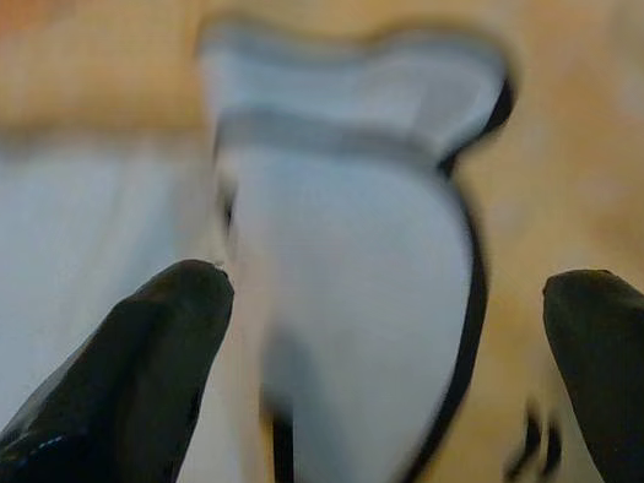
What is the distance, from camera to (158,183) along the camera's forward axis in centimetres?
18.7

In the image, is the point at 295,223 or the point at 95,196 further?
the point at 95,196

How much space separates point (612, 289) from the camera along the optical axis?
83mm

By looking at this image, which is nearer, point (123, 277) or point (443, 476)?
point (443, 476)

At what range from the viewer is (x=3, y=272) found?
17.8 cm

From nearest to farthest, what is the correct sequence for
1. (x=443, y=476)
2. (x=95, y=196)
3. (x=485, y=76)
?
1. (x=443, y=476)
2. (x=485, y=76)
3. (x=95, y=196)

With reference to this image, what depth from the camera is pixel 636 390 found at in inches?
2.69

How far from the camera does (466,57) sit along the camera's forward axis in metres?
0.145

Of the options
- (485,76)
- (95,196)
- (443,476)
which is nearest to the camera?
(443,476)

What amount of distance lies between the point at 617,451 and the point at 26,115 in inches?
9.46

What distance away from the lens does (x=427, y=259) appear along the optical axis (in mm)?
128

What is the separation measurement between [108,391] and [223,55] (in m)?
0.126

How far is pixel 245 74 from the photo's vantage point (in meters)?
0.156

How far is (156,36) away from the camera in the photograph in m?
0.206

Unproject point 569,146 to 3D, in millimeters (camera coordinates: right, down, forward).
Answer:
(68, -26, 132)

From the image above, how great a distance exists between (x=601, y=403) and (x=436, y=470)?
0.049 m

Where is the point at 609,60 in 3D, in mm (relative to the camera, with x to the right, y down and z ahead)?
(80, -50, 134)

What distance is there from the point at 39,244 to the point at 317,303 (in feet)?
0.382

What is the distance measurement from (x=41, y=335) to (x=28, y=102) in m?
0.113

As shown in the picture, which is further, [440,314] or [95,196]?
[95,196]

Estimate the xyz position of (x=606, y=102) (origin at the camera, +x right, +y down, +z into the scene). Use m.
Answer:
(0.078, -0.038, 0.132)

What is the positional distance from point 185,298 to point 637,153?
12.0 cm

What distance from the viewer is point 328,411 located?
0.118 meters
